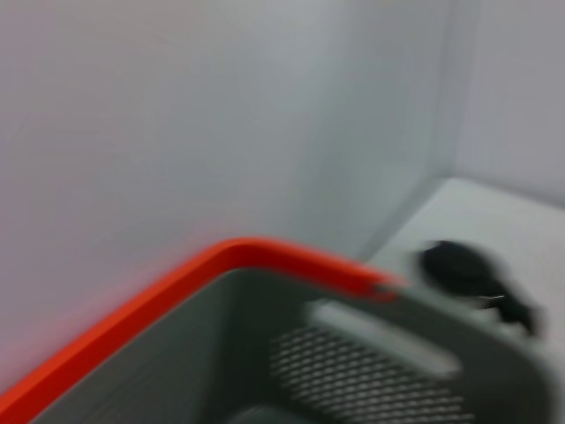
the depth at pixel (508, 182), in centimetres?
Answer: 85 centimetres, roughly.
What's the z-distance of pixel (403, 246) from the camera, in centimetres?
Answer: That's 71 centimetres.
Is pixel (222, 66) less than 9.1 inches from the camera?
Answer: No
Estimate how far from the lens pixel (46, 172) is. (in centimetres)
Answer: Somewhere near 28 centimetres.
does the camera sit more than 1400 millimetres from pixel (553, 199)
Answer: No
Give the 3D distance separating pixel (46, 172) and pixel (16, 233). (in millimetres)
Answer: It comes to 34 millimetres.
